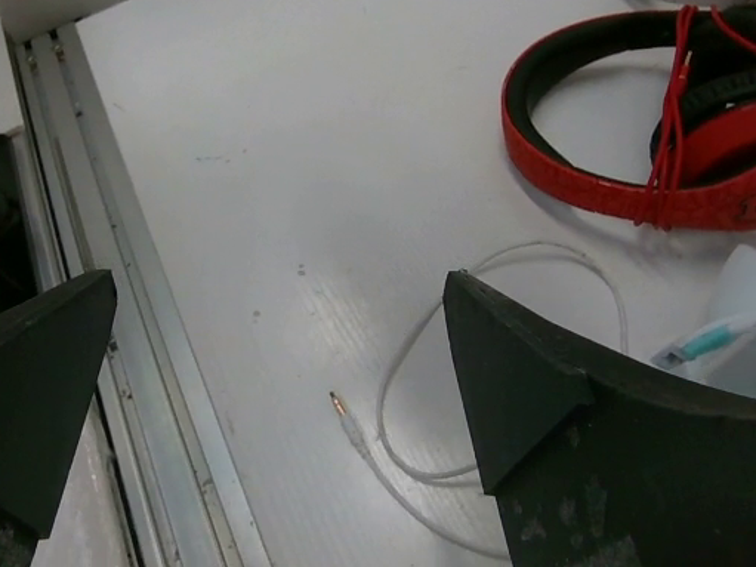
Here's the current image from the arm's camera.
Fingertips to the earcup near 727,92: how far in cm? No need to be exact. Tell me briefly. About 28 cm.
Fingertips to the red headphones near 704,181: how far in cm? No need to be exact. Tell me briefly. About 27 cm.
